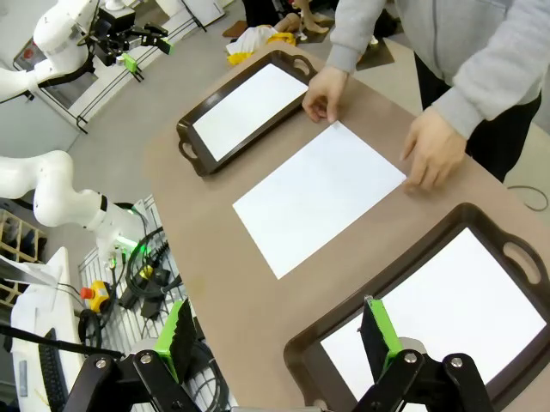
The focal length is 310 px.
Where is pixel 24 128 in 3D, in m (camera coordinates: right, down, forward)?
(-3.509, -1.204, 3.140)

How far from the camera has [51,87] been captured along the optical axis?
3.146 metres

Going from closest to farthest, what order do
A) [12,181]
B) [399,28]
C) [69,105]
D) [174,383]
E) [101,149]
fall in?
1. [174,383]
2. [12,181]
3. [399,28]
4. [101,149]
5. [69,105]

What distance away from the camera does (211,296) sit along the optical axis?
0.587m

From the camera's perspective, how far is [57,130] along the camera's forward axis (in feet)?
11.401

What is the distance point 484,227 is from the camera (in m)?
0.410

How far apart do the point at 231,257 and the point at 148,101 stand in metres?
3.095

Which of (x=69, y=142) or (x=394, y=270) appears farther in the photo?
(x=69, y=142)

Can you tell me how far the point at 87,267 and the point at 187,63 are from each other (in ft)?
9.324

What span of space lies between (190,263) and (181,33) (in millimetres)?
3974

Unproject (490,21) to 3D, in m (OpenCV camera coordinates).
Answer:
(0.369, -0.333, 0.361)

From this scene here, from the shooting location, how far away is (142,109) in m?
3.047

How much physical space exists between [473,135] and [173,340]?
84.8 cm

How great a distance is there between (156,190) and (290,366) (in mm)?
593

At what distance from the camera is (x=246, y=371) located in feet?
1.604

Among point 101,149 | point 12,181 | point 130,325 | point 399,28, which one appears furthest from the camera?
point 101,149

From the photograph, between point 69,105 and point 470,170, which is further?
point 69,105

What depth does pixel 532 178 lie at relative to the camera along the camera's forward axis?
114.5 centimetres

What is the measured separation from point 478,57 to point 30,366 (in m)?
1.587

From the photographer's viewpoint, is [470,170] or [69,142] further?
[69,142]

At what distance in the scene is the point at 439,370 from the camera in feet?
0.277

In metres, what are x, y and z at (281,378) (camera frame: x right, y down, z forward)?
(0.008, 0.269, 0.458)

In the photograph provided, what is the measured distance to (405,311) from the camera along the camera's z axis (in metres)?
0.423
